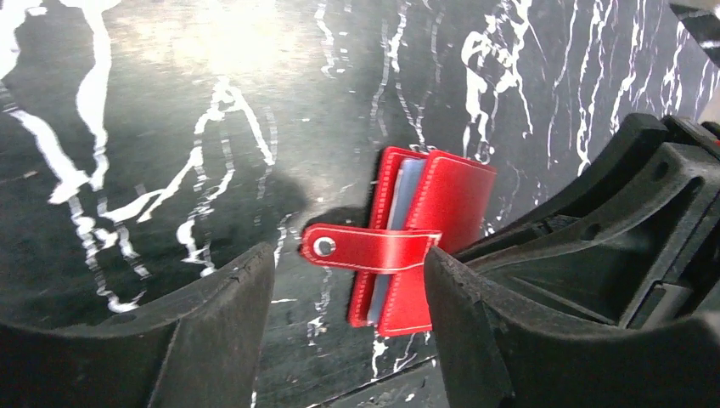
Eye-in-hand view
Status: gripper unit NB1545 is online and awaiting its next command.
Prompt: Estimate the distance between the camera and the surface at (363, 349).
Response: approximately 225 mm

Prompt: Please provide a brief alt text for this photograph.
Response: Red wallet-like item on a dark marbled surface

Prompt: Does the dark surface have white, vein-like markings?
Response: Yes, it does.

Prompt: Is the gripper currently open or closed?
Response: The gripper is open.

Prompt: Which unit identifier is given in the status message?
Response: NB1545

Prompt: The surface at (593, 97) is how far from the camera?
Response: approximately 295 mm

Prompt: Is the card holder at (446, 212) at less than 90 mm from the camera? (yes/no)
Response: no

